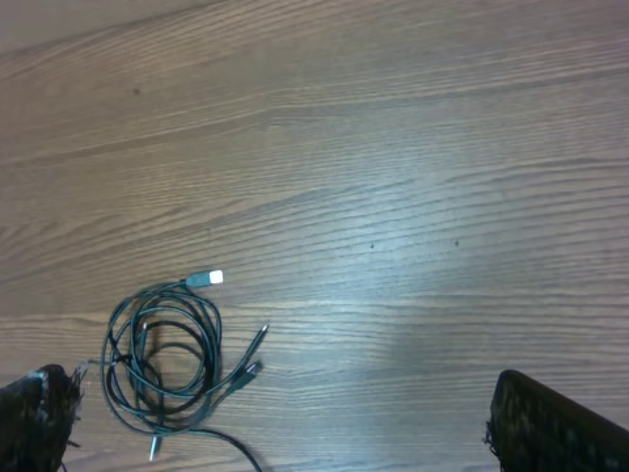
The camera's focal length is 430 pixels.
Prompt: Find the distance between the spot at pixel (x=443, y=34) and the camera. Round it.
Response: 46 centimeters

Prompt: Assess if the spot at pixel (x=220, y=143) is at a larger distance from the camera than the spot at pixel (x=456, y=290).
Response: yes

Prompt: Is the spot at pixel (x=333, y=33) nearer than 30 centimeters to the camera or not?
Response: no

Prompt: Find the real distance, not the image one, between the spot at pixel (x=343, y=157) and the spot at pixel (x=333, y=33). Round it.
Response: 15 centimeters

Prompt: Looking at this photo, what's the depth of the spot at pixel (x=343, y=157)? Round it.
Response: 47 centimeters

